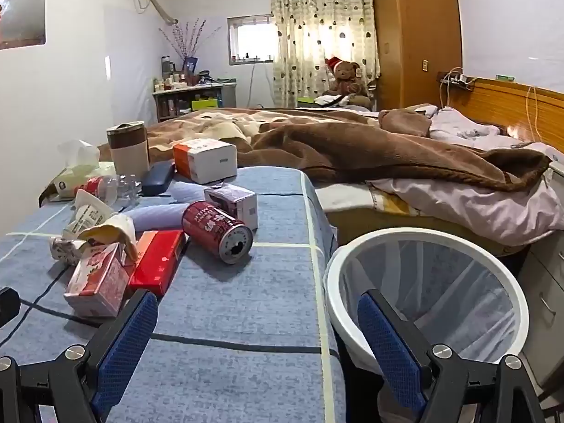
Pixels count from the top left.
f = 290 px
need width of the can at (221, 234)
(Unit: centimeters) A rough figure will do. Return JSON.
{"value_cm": 5}

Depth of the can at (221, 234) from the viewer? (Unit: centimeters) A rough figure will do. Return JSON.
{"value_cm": 30}

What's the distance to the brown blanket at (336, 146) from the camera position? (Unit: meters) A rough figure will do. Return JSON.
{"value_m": 0.78}

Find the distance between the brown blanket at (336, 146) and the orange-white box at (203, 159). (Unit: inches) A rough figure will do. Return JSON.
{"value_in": 17}

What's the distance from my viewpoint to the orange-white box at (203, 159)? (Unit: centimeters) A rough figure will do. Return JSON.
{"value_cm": 53}

